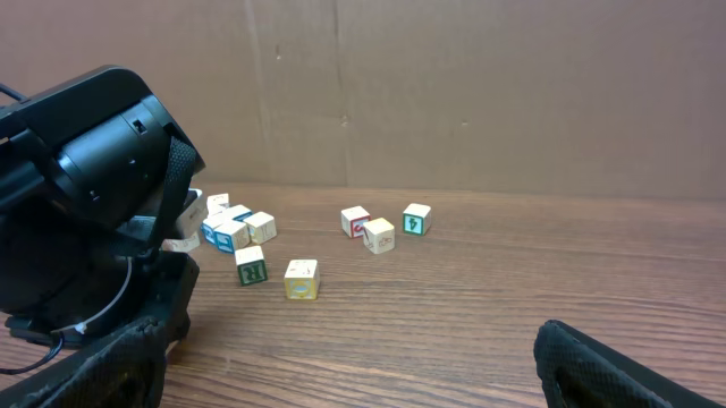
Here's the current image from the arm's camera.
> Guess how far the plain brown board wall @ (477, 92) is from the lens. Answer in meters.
roughly 0.54 m
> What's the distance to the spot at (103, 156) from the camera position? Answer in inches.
roughly 7 in
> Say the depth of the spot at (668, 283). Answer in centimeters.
roughly 38 cm
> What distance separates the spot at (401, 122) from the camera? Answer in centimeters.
roughly 58 cm
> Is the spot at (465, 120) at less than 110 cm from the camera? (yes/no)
yes
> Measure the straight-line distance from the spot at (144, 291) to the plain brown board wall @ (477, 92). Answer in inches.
roughly 19 in
